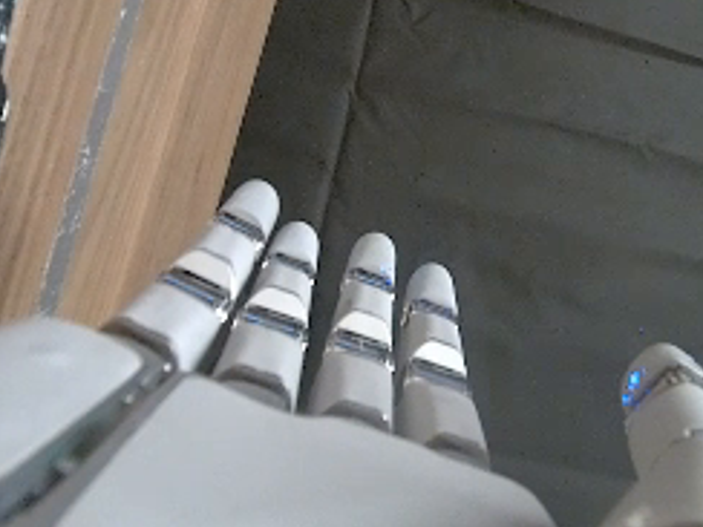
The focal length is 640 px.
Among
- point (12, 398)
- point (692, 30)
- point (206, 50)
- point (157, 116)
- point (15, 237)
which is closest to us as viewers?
point (12, 398)

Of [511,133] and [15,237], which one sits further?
[511,133]

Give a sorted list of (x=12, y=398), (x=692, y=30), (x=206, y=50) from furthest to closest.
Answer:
(x=692, y=30), (x=206, y=50), (x=12, y=398)

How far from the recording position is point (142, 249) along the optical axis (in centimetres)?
39.1

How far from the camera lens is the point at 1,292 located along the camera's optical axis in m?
0.25

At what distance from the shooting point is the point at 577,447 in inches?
22.81

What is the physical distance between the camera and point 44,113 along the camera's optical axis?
0.24 m

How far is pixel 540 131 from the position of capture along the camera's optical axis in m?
0.58

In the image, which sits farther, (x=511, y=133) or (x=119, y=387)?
(x=511, y=133)

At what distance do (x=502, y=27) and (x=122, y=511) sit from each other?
1.916 feet

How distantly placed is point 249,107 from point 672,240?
406mm

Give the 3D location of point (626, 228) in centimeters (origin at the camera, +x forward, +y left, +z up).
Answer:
(57.5, -25.8, 3.0)

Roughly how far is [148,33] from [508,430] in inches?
17.11

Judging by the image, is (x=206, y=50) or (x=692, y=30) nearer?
(x=206, y=50)

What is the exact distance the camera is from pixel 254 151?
1.930 ft

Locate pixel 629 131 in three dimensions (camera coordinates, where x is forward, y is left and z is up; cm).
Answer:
(57.3, -26.0, 11.4)

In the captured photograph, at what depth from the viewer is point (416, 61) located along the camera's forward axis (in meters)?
0.58

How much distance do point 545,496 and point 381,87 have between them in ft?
1.25

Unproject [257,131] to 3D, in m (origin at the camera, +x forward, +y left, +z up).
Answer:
(0.588, 0.081, 0.110)

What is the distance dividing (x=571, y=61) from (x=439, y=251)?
0.667 ft

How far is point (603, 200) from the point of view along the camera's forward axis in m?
0.57

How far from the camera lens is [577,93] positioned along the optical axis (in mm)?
575
